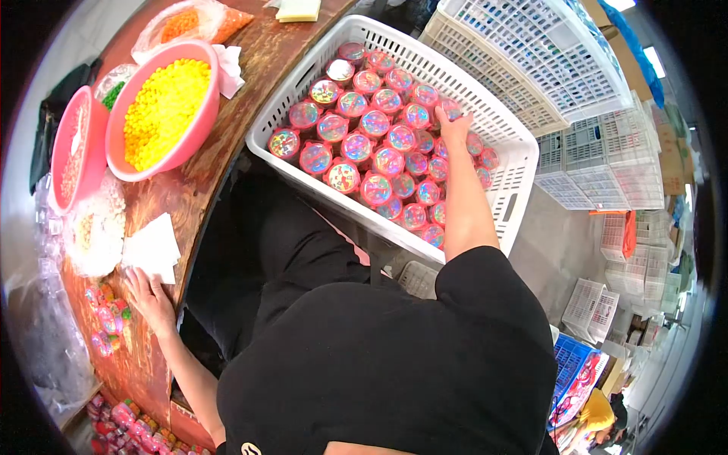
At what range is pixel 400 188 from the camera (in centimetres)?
58.2

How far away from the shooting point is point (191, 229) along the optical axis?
0.327 m

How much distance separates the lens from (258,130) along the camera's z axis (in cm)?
37.5

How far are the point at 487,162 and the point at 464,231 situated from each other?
390mm

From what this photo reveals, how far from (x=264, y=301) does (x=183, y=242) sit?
181 millimetres

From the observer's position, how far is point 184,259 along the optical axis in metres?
0.326

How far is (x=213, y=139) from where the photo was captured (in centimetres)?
32.7

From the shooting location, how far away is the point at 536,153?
45.6 centimetres

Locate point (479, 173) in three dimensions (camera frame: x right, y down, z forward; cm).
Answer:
(36.3, -17.1, 60.6)

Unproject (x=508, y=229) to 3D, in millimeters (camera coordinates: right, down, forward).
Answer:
(364, -5, 474)

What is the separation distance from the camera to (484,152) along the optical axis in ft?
1.975

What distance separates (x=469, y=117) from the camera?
477 mm

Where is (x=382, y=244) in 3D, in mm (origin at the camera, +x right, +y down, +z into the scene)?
(115, 57, 1048)

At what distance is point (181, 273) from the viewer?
0.327 m
